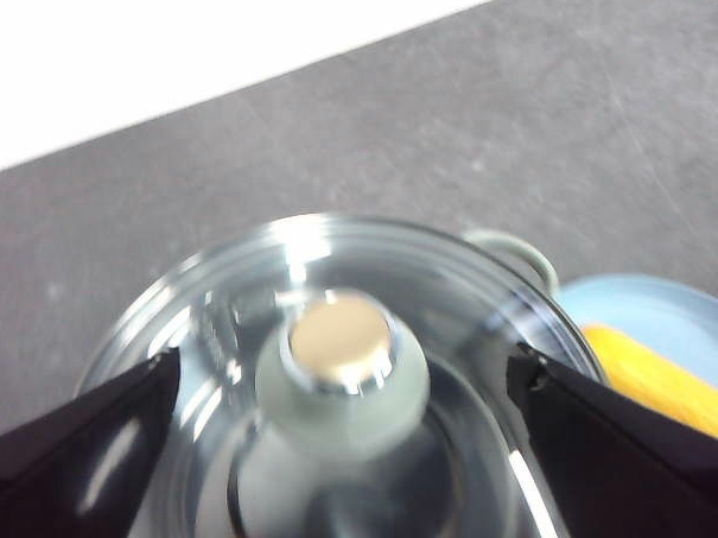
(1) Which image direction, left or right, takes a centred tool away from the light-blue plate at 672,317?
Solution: left
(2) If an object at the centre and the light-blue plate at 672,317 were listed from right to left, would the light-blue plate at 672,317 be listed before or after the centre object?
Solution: before
